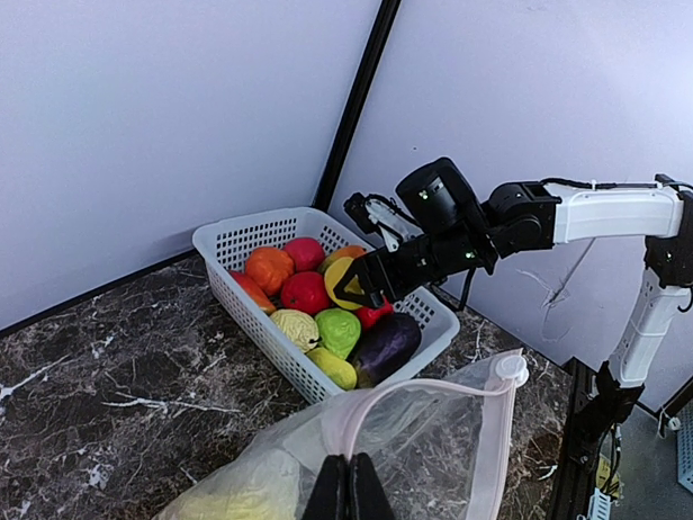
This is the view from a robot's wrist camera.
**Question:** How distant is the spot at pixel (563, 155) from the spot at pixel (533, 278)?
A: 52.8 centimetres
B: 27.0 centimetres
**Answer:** B: 27.0 centimetres

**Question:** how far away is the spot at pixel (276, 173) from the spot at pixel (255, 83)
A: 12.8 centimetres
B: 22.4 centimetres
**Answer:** B: 22.4 centimetres

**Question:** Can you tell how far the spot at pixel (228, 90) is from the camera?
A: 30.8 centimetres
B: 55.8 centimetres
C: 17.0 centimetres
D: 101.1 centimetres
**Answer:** B: 55.8 centimetres

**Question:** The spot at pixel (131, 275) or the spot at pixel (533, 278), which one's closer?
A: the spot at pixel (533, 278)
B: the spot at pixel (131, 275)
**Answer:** B: the spot at pixel (131, 275)

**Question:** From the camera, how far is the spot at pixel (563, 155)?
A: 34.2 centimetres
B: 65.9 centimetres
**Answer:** B: 65.9 centimetres

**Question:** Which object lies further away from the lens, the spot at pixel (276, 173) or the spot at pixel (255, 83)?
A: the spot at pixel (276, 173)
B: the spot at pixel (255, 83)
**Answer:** A: the spot at pixel (276, 173)

